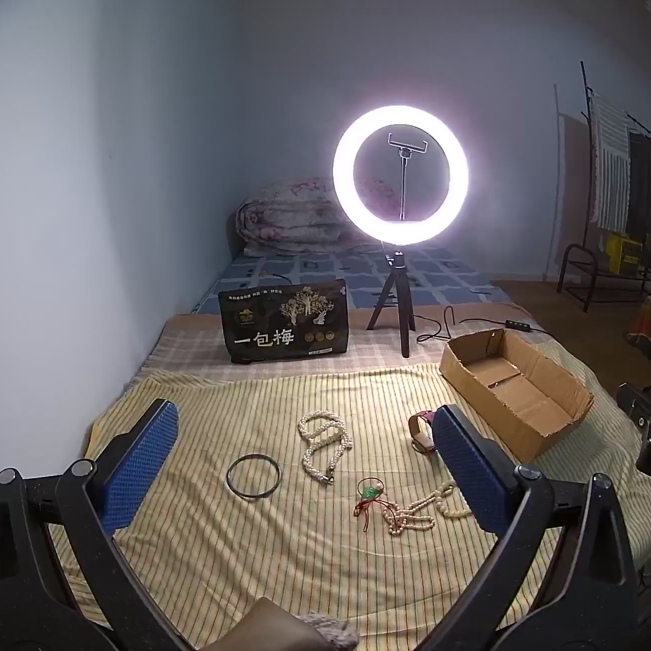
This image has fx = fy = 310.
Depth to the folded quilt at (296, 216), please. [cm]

126.9 centimetres

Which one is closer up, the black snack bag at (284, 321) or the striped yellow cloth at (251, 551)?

The striped yellow cloth

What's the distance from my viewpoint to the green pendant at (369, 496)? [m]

0.321 metres

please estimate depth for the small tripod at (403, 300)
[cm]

59.5 centimetres

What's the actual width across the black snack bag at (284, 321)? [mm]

145 millimetres

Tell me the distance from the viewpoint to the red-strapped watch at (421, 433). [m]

0.401 metres

